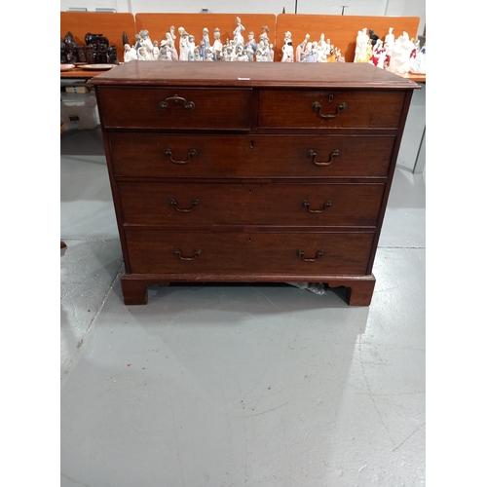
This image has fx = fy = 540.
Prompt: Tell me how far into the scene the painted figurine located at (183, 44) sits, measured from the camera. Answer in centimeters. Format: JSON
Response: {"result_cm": 309}

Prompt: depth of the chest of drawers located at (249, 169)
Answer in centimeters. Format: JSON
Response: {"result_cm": 191}

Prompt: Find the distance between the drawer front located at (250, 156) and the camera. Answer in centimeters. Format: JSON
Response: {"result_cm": 189}

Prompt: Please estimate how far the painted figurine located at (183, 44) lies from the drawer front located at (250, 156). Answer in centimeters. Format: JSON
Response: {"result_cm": 151}

